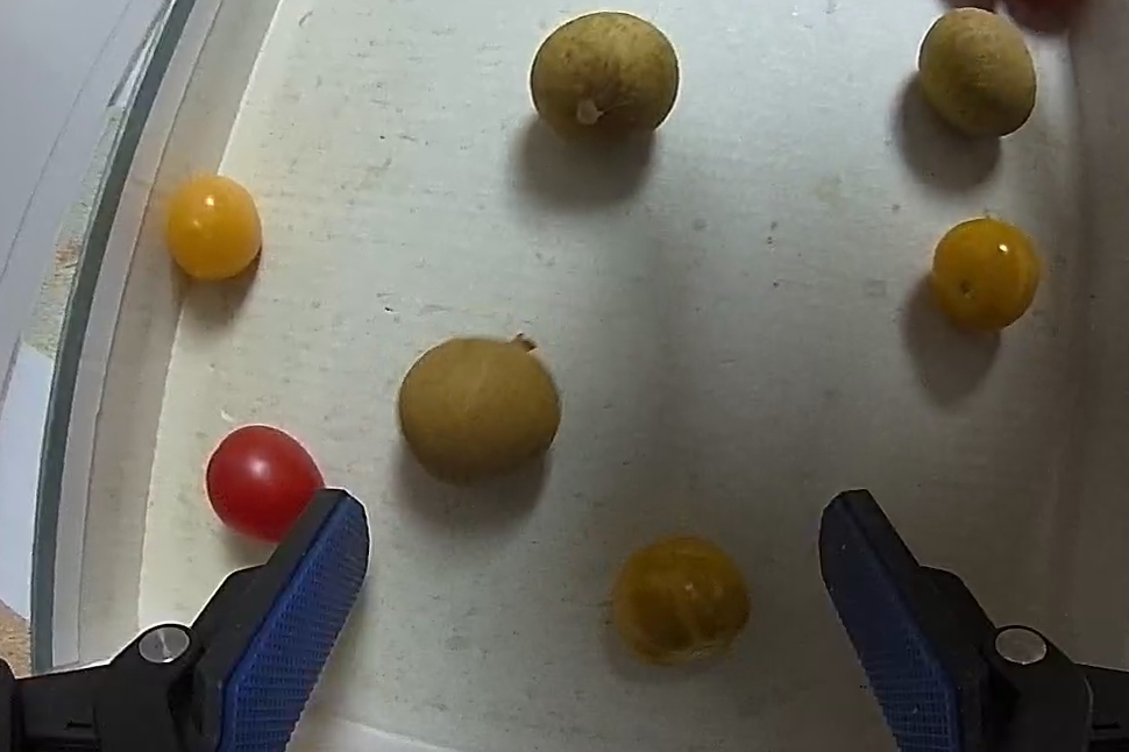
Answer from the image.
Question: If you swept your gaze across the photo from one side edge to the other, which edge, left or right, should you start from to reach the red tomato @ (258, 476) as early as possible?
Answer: left

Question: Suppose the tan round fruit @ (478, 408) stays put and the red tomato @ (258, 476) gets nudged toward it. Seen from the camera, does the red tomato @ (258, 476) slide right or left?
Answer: right

